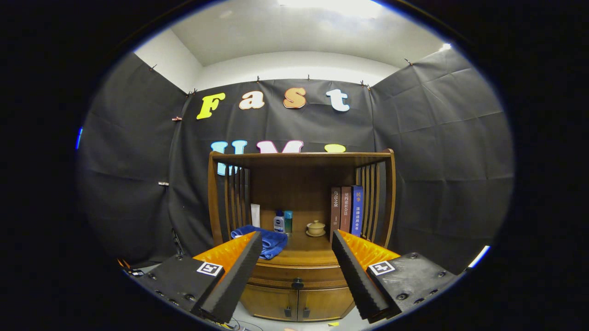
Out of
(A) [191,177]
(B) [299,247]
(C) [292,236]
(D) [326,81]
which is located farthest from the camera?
(D) [326,81]

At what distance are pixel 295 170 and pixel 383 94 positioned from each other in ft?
4.18

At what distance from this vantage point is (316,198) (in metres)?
0.73

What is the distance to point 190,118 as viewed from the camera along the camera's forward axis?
1159mm

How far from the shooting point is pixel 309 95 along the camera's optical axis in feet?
4.08

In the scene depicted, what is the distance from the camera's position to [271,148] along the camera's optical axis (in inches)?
44.88

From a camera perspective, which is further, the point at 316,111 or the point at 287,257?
the point at 316,111

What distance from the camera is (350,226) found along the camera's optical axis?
20.99 inches

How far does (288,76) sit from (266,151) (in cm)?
105.4

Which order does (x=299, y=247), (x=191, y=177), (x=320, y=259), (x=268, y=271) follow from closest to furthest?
(x=268, y=271), (x=320, y=259), (x=299, y=247), (x=191, y=177)

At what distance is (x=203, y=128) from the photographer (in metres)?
1.16

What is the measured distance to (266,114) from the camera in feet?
3.94

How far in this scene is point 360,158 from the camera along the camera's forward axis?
0.43m

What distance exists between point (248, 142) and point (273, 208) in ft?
2.29

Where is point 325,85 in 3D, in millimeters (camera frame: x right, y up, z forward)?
(276, 1014, 1285)

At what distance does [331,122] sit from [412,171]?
2.559 feet

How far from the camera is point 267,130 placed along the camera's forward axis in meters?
1.17

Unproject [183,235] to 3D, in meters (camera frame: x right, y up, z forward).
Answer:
(-1.112, -0.707, 1.008)

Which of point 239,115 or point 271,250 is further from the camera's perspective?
point 239,115

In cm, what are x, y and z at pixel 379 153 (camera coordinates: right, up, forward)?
(24.1, 6.2, 39.8)

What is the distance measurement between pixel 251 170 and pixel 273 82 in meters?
1.18

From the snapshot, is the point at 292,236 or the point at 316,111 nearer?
the point at 292,236

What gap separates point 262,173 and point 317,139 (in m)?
0.59
